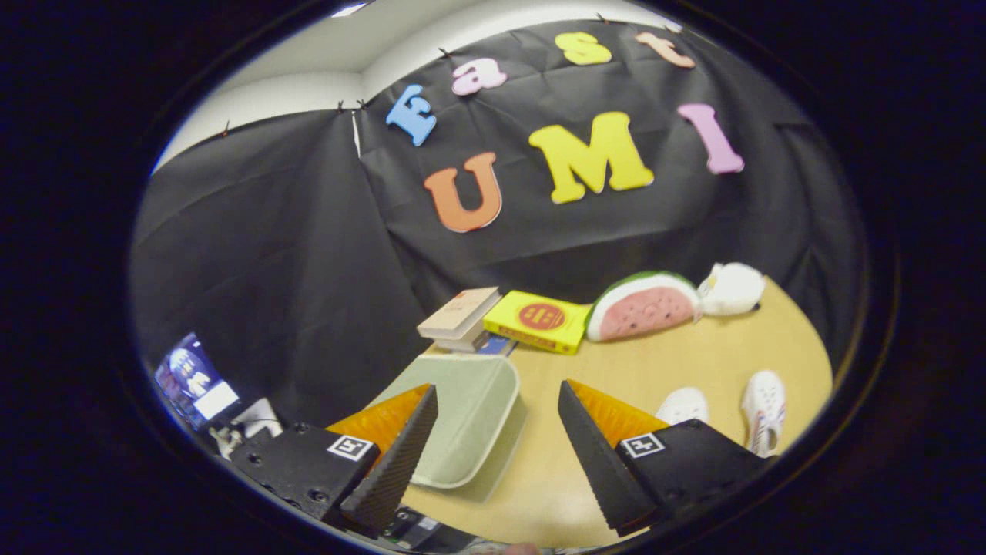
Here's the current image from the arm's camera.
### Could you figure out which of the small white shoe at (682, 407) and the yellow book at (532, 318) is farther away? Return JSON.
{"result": "yellow book"}

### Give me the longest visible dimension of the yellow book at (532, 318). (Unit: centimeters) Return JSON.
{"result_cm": 24.1}

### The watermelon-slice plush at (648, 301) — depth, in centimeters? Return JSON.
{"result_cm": 48.8}

